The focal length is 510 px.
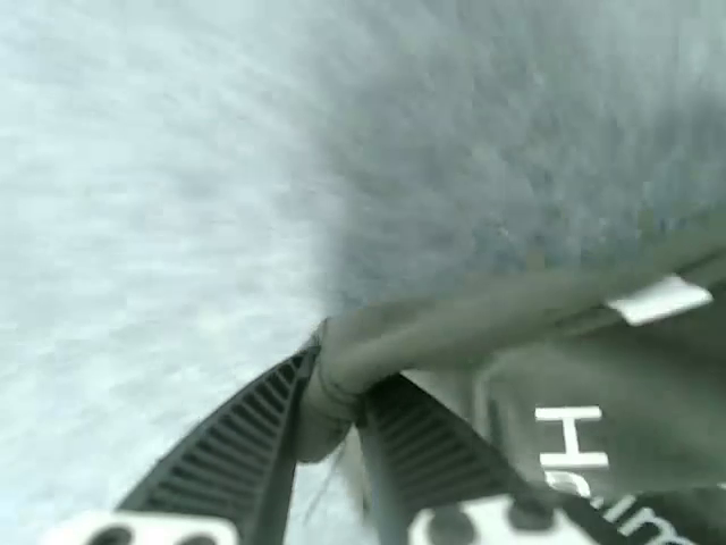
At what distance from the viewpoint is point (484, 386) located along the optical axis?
0.536 ft

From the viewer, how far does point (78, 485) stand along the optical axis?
0.220 meters

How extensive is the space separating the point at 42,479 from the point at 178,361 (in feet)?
0.304

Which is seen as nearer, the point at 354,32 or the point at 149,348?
the point at 354,32

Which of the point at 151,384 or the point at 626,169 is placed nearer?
the point at 626,169

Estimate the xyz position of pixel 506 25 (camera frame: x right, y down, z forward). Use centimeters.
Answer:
(4.2, -7.1, 14.8)

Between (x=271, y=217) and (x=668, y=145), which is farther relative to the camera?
(x=271, y=217)

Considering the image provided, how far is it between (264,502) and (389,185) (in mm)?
107

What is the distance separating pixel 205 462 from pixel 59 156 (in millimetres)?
145

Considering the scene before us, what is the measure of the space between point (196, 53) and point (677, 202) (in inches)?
6.11

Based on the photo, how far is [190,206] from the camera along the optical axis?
0.180 metres

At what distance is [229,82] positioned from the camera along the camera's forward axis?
166mm

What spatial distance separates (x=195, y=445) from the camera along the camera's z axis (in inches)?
3.68

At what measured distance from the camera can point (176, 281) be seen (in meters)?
0.189

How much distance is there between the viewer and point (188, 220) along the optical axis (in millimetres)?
182

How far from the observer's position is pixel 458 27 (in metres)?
0.150

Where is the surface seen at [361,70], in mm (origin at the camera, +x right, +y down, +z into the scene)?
(0, -62, 157)
